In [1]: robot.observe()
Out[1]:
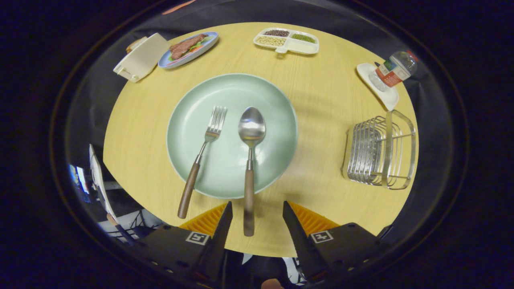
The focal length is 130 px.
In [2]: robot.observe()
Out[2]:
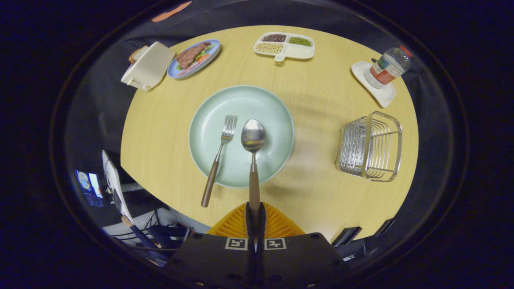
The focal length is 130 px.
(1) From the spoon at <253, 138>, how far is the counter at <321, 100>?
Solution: 16.9 cm
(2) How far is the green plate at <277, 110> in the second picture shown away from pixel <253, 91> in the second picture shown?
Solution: 6.3 cm
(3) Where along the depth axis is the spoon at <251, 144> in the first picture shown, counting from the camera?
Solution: 18.5 cm
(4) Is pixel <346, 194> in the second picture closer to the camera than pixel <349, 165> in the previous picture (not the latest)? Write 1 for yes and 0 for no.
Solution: 0
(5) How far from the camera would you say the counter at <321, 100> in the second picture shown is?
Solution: 23.0 cm
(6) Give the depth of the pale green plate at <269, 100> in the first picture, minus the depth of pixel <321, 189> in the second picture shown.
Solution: -2.8 cm
